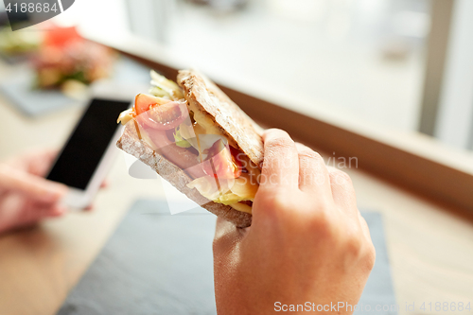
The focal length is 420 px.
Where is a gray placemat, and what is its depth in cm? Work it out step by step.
Location: (177, 268)
Opposite edges: (83, 276), (387, 259)
Span in pixels = √((387 − 83)² + (276 − 259)²) = 304 px
True span ≈ 25.5 cm
Depth = focal length × true span ÷ span in pixels = 420 × 25.5 ÷ 304 = 35.2 cm
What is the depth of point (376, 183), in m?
0.43
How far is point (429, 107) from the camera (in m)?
0.50
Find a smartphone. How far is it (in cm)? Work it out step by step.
Location: (92, 145)
Opposite edges: (67, 205), (116, 85)
Span in pixels = √((116 − 67)² + (205 − 85)²) = 130 px
True span ≈ 13.2 cm
Depth = focal length × true span ÷ span in pixels = 420 × 13.2 ÷ 130 = 42.6 cm
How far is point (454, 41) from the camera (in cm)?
44.6
